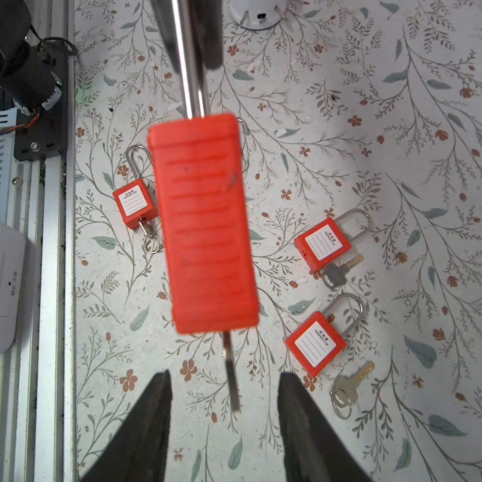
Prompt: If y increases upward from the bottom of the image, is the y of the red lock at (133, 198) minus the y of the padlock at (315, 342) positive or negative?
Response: positive

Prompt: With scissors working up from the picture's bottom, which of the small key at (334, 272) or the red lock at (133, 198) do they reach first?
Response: the small key

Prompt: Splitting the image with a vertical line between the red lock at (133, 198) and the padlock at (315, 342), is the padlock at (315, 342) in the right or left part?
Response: right

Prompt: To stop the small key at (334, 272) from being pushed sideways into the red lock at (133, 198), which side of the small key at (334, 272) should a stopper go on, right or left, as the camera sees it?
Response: left

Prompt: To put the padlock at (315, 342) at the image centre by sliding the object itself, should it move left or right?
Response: left

